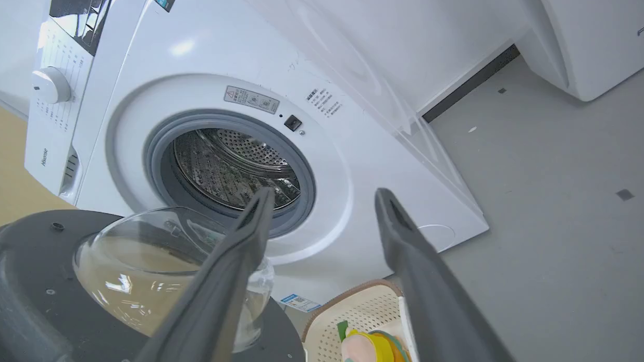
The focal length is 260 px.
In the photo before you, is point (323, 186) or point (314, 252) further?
point (314, 252)

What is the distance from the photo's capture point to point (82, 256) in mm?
287

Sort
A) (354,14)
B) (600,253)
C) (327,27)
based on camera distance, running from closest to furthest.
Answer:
(600,253) → (327,27) → (354,14)

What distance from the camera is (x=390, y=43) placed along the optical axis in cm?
76.4

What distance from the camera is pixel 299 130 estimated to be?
16.72 inches

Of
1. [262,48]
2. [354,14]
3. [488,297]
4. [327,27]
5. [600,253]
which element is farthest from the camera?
[354,14]

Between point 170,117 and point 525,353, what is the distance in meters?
0.710

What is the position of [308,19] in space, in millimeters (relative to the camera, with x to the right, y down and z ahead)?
(-25, -301, 472)

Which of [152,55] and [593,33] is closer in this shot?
[152,55]

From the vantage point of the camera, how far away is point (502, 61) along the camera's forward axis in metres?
0.782

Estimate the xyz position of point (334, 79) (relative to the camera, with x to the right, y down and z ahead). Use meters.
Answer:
(0.017, -0.141, 0.354)

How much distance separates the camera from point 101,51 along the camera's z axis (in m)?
0.360

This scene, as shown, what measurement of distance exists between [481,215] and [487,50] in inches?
21.50

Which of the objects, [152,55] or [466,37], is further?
[466,37]

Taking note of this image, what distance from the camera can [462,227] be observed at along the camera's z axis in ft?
1.760

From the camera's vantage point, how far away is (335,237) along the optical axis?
1.884ft

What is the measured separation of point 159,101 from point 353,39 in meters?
0.580

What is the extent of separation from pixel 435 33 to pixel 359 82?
473 mm

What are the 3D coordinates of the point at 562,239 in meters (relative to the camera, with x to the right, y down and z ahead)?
(0.436, 0.106, 0.453)

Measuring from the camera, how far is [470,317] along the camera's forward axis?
0.191 ft

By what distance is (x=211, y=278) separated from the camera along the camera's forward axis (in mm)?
72

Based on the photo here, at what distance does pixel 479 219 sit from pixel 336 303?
0.363m

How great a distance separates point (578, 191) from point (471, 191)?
207 mm
